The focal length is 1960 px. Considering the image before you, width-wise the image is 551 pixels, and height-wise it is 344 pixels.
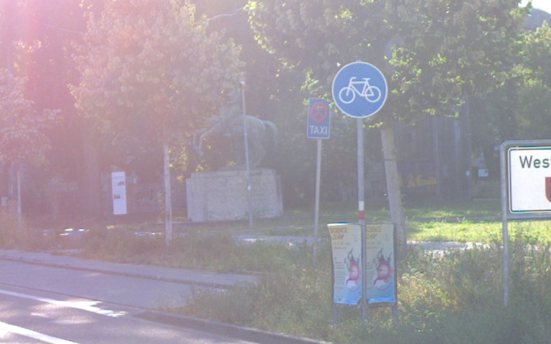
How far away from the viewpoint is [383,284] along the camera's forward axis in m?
20.6

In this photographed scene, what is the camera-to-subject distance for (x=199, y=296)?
31.1 m

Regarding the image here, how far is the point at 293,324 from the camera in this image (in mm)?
22263

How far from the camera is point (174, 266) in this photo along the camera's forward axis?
132 ft

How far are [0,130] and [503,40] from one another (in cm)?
4394

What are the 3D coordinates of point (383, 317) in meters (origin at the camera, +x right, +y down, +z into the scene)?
(1.12, 1.51, 20.35)

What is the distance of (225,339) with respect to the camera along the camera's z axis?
2278 centimetres

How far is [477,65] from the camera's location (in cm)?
2798

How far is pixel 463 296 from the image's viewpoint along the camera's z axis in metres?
22.1

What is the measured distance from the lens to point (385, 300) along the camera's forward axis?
2067 centimetres

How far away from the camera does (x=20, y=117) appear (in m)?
58.3

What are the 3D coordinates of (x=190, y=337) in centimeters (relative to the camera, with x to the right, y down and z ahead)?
(-100, 192, 2300)

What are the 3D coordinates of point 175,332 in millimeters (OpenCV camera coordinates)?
(-1211, 1951, 23964)
